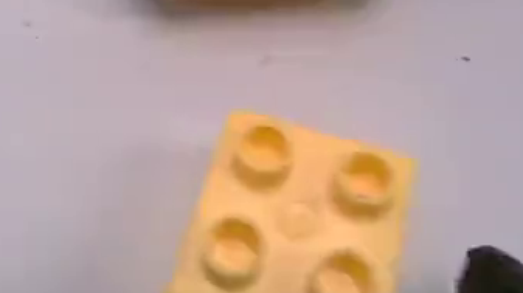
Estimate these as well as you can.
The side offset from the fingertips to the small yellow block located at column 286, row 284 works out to 0.9 cm to the right.
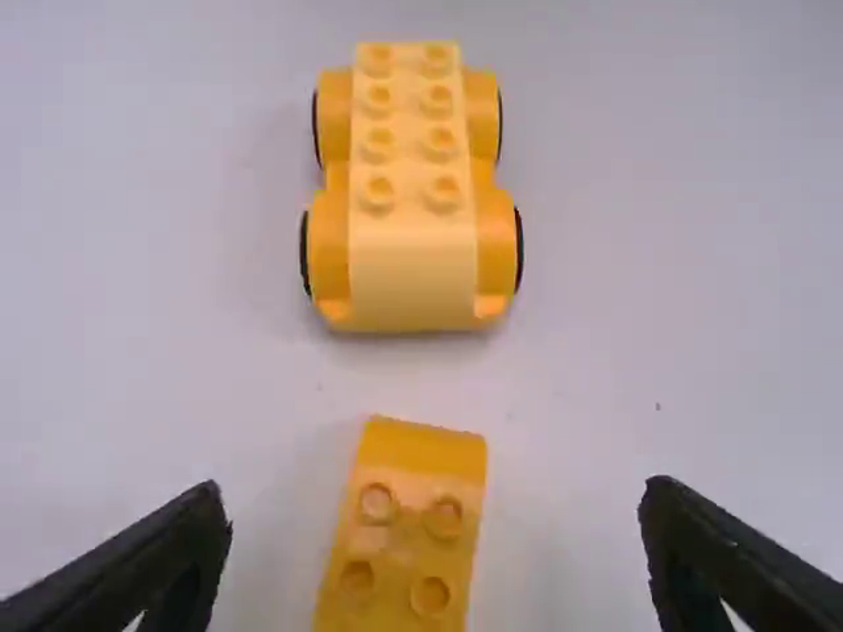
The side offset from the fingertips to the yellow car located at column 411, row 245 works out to 0.6 cm to the left.
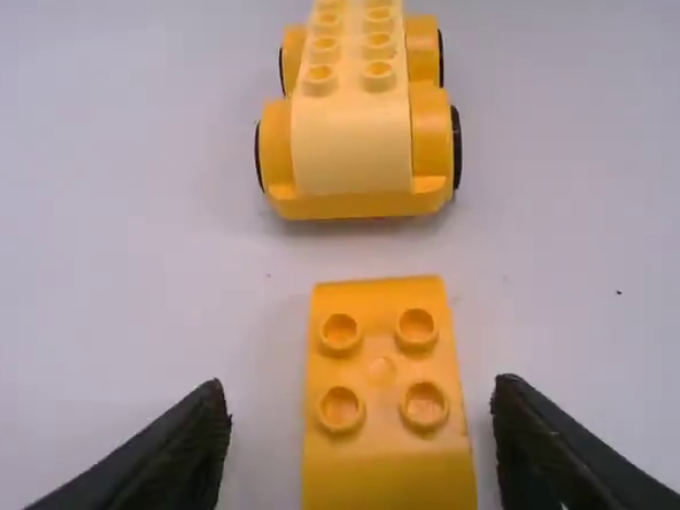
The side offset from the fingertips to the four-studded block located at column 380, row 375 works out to 0.4 cm to the right.
